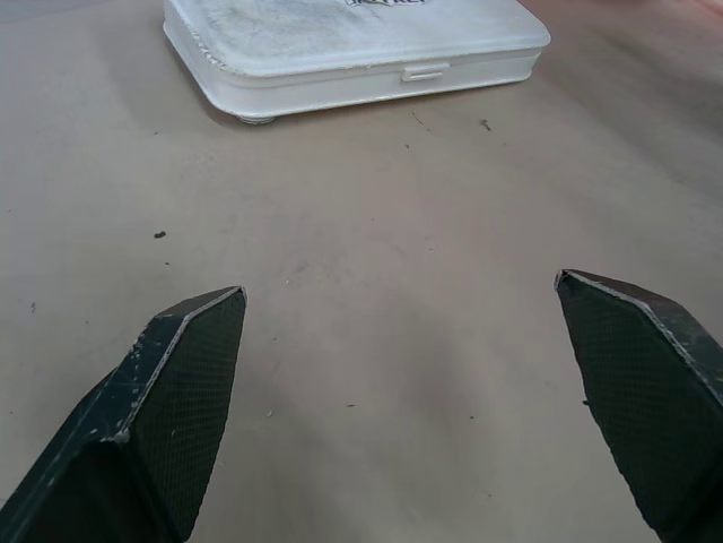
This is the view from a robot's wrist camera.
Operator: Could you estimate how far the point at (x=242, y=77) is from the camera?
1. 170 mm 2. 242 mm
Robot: 1. 170 mm
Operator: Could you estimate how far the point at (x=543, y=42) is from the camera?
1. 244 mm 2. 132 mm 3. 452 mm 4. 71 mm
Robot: 1. 244 mm
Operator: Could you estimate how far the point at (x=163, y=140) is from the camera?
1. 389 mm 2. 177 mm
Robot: 2. 177 mm
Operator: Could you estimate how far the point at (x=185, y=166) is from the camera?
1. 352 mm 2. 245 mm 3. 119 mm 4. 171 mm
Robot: 4. 171 mm
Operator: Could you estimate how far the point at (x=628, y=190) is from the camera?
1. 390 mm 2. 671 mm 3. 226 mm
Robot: 3. 226 mm
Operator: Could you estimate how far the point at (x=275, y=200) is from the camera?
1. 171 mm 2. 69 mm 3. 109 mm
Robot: 1. 171 mm
